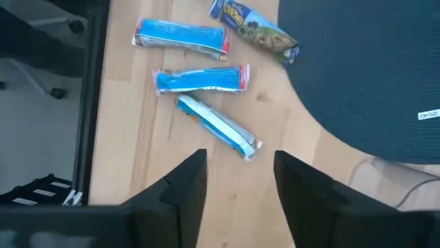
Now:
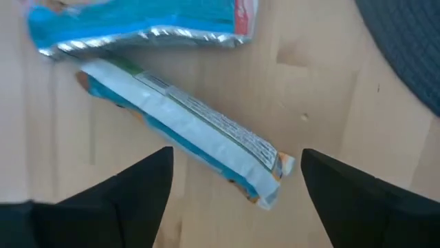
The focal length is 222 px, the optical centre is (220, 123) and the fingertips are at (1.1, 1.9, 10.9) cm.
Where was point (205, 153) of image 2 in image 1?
[225, 135]
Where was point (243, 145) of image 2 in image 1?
[240, 133]
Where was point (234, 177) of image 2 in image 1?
[236, 146]
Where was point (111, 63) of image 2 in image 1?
[188, 96]
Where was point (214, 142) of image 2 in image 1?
[229, 131]
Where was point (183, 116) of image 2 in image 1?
[216, 120]
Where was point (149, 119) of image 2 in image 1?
[202, 120]
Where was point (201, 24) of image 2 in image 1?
[226, 85]
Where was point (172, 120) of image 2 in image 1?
[212, 121]
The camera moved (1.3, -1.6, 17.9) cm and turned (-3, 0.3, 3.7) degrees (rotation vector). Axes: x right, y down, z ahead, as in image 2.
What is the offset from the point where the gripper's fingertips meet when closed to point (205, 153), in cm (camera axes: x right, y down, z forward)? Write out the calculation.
Same point in image 1: (225, 135)
Lens distortion: small
Without the rotation = (225, 135) rotated by (3, -0.3, -3.7) degrees = (224, 123)
Shift in y = 123 − 153 = -30 px
Pixels from centre = 123 − 123 = 0 px
Depth = (focal length × move down − pixels from centre × move ahead) ÷ shift = (222 × (-1.6) − 0 × 17.9) ÷ (-30) = (-355.2 − 0) ÷ (-30) = -355.2 ÷ (-30) = 11.8 cm
Right of the camera = (x − centre x) × depth ÷ focal length = (205 − 220) × 11.8 ÷ 222 = -0.8 cm
Down from the camera = (y − centre y) × depth ÷ focal length = (153 − 123) × 11.8 ÷ 222 = 1.6 cm
From the fingertips = (right, down, depth) − fingertips = (-0.8, 1.6, 11.8) − (1.1, 1.9, 10.9) = (-1.9, -0.3, 0.9) cm
Between the fingers? maybe
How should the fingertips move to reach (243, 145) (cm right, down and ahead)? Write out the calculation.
Same point in image 1: (240, 133)
Lens distortion: small
Without the rotation = (240, 133) rotated by (3, -0.3, -3.7) degrees = (239, 120)
Shift in y = 120 − 145 = -25 px
Pixels from centre = 120 − 123 = -3 px
Depth = (focal length × move down − pixels from centre × move ahead) ÷ shift = (222 × (-1.6) − (-3) × 17.9) ÷ (-25) = (-355.2 − (-53.7)) ÷ (-25) = -301.5 ÷ (-25) = 12.1 cm
Right of the camera = (x − centre x) × depth ÷ focal length = (243 − 220) × 12.1 ÷ 222 = 1.3 cm
Down from the camera = (y − centre y) × depth ÷ focal length = (145 − 123) × 12.1 ÷ 222 = 1.2 cm
From the fingertips = (right, down, depth) − fingertips = (1.3, 1.2, 12.1) − (1.1, 1.9, 10.9) = (0.2, -0.7, 1.2) cm
Between the fingers? maybe
